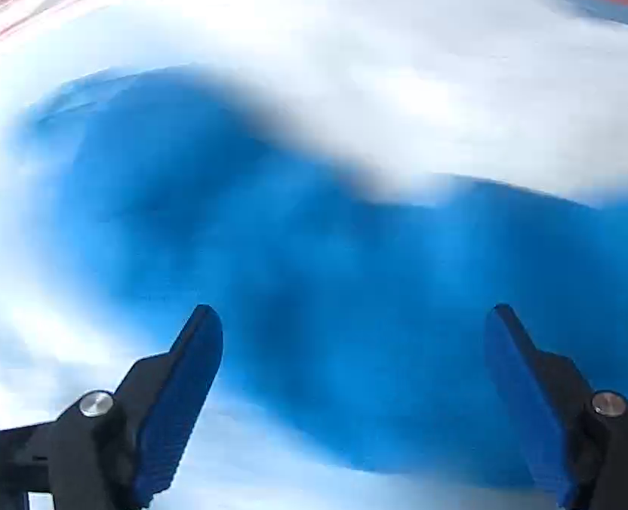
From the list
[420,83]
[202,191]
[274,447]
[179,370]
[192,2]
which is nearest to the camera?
[179,370]

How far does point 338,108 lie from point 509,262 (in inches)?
5.28

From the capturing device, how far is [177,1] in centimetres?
34.2

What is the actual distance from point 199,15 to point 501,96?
23.9 cm

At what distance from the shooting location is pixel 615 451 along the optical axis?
0.060 meters

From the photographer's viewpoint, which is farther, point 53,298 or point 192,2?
point 192,2

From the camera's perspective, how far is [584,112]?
259 millimetres

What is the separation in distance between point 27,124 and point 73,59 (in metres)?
0.076

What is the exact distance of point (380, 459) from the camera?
0.558ft

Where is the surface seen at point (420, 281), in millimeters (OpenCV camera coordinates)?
(46, 12, 198)

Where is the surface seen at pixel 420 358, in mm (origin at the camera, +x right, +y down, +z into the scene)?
(43, 43, 183)

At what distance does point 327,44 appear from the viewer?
29.8 cm

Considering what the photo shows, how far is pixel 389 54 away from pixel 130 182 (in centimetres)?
18.9

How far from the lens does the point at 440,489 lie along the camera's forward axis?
0.530 feet

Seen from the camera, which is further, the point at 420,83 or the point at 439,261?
the point at 420,83

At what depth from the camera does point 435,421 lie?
6.79 inches

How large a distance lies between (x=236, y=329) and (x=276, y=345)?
0.060 ft

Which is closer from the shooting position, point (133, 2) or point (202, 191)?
point (202, 191)

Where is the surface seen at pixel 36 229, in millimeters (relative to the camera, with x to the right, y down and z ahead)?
(-153, -10, 223)

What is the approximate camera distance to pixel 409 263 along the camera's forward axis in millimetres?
203

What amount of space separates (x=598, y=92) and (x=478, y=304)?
7.98 inches

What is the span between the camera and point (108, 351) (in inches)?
7.60

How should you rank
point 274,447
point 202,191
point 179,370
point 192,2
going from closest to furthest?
point 179,370, point 274,447, point 202,191, point 192,2
